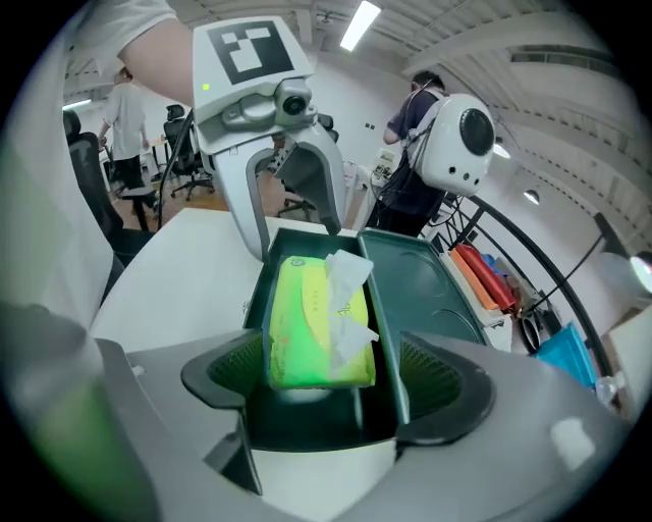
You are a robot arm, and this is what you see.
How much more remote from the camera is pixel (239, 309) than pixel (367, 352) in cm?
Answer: 6.8
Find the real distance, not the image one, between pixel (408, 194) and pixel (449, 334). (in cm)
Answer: 72.0
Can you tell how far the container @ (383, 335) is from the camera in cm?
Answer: 12.5
